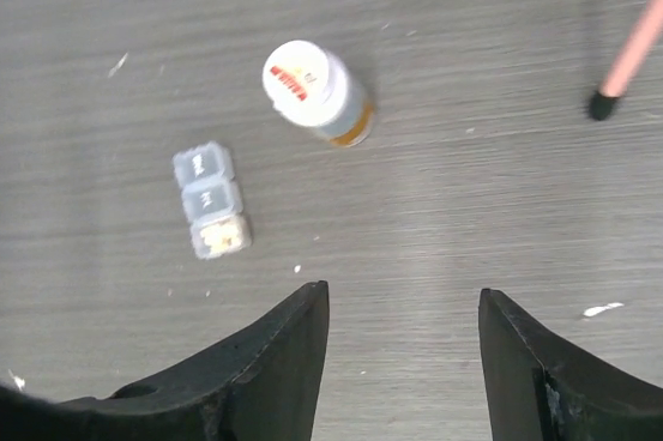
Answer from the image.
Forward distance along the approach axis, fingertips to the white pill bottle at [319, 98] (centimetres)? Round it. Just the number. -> 18
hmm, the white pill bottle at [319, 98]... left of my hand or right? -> left
